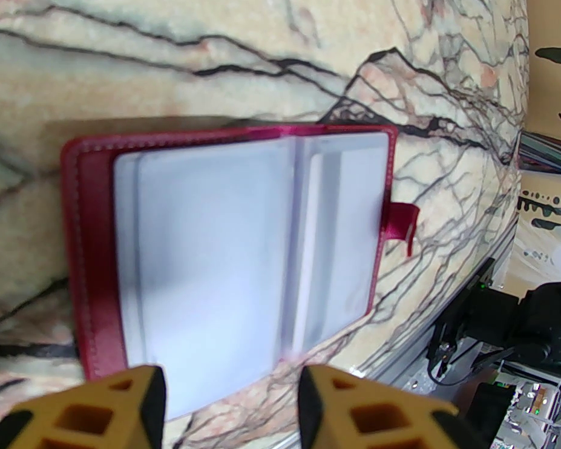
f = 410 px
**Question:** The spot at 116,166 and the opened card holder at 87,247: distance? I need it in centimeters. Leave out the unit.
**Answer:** 2.2

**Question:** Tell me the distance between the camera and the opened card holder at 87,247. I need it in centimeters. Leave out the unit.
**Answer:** 9.3

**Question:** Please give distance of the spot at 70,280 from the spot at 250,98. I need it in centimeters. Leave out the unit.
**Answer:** 7.9

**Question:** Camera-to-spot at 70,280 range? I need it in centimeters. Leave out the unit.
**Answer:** 9.4

